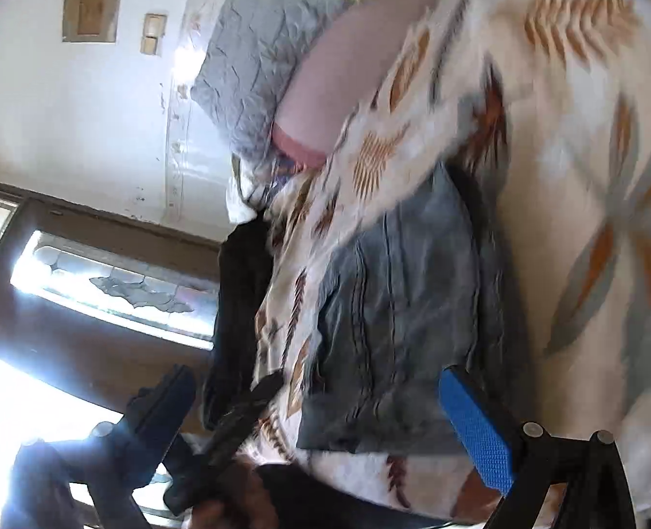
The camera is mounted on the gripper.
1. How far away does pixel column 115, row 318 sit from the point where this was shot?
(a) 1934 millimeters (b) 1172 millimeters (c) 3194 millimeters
b
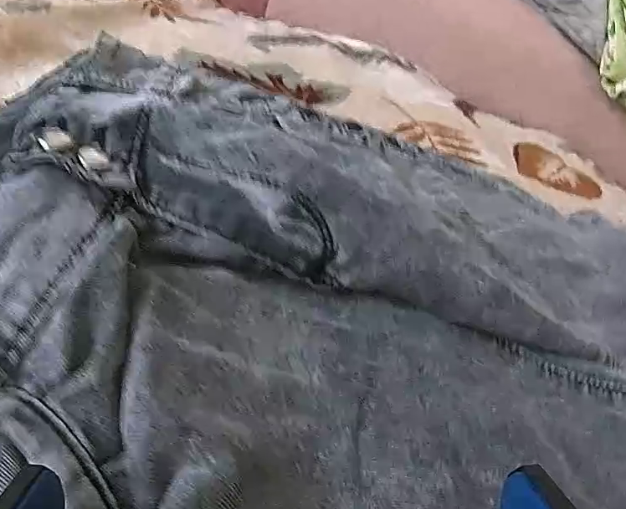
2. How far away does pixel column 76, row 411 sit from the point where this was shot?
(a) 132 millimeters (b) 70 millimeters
a
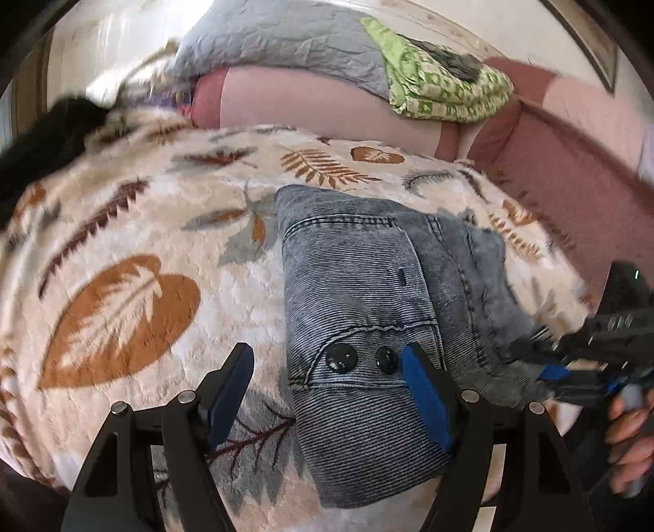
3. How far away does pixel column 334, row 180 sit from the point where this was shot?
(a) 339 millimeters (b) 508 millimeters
a
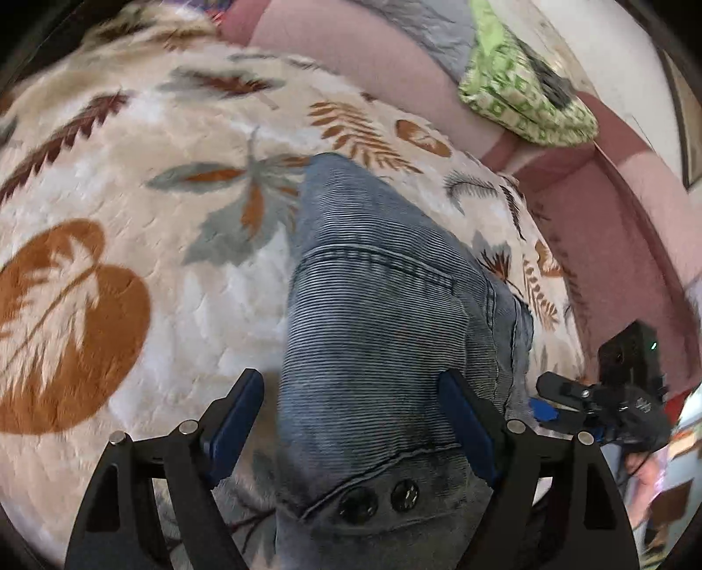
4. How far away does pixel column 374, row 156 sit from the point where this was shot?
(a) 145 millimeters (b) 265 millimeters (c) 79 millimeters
b
